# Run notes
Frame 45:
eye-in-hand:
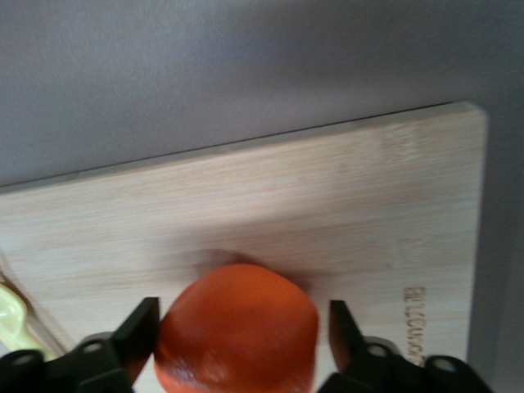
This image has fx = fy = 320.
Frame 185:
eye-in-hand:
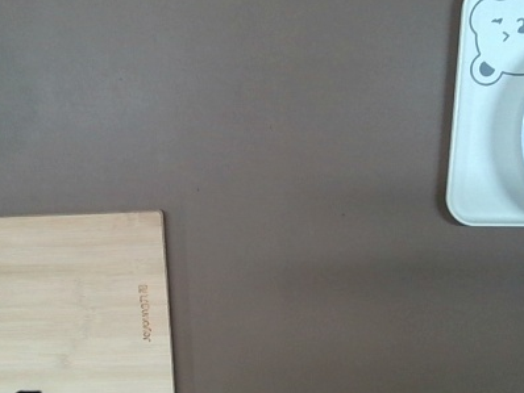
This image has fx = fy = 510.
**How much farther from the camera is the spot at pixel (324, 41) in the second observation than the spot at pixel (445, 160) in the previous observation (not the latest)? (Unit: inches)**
17.3 inches

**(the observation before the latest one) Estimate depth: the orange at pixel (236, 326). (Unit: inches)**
4.6 inches

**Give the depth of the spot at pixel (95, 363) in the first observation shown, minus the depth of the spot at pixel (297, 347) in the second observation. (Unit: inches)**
-19.9 inches

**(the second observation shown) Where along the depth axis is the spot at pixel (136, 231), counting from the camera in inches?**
22.3 inches

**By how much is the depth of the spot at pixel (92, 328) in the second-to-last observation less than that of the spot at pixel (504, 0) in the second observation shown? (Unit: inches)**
14.2 inches

